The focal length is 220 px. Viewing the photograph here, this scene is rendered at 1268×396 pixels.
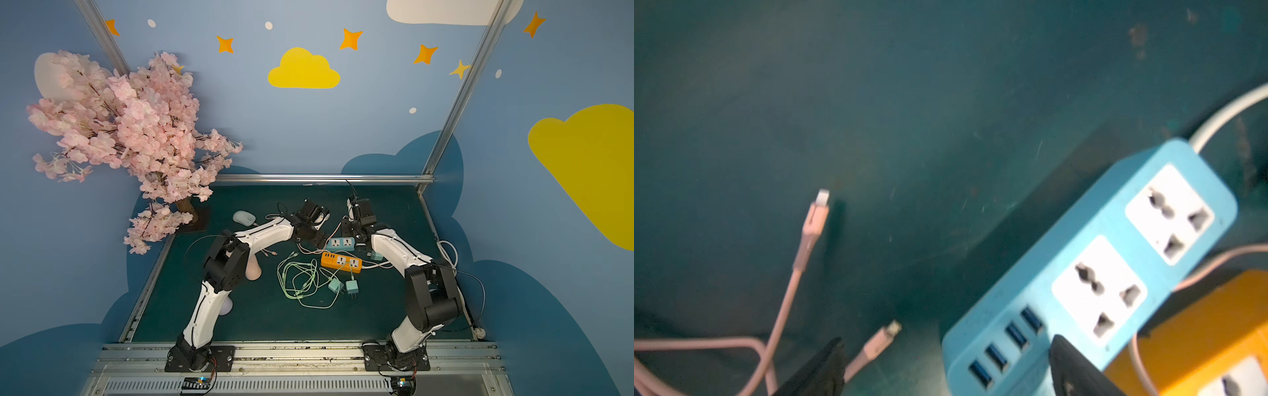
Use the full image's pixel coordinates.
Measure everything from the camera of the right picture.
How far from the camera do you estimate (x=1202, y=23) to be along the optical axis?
143mm

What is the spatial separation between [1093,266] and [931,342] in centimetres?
8.8

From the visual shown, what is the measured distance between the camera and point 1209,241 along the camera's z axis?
10.1 centimetres

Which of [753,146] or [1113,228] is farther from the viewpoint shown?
[753,146]

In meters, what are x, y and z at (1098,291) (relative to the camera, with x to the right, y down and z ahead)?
(0.068, 0.032, 0.099)

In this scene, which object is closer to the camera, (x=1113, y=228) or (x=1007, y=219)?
(x=1113, y=228)

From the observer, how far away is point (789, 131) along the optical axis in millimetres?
126

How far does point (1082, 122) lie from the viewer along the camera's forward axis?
0.13 metres

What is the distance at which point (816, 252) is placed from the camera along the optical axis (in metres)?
0.12

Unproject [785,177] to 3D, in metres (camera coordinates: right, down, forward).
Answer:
(-0.091, -0.020, 0.124)

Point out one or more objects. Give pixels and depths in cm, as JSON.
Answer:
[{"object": "blue power strip", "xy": [1090, 274], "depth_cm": 10.0}]

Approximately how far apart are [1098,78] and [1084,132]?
1.33 inches

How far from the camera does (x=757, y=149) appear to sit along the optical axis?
12.4cm

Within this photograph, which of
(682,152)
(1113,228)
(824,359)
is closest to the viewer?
(824,359)

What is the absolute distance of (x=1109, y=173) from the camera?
126 millimetres

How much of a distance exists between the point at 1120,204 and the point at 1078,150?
0.04 meters

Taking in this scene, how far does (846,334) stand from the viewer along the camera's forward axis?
11.9 centimetres

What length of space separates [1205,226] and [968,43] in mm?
151
